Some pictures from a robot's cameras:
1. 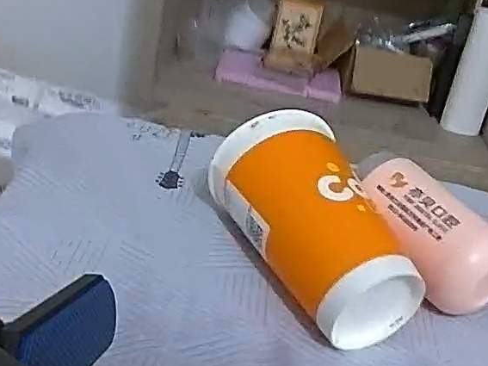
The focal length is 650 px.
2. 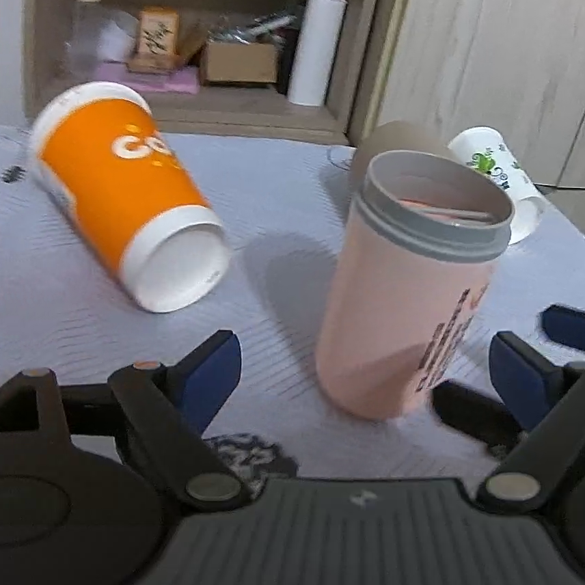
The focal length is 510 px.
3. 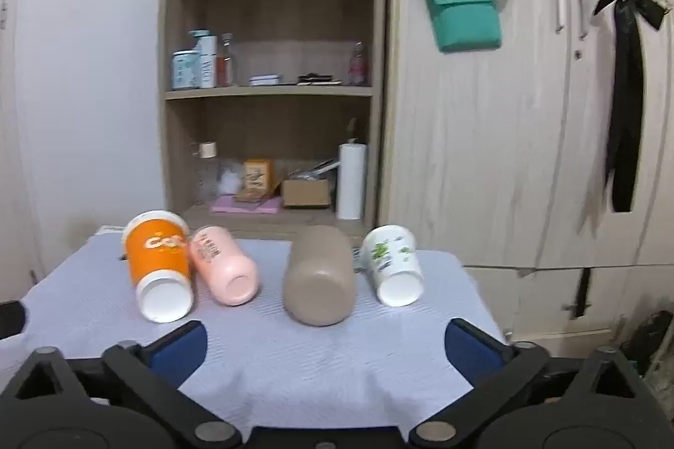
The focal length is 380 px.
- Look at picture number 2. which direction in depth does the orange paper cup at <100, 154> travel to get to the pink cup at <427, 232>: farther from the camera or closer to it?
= closer
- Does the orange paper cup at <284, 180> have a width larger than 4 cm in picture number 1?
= Yes
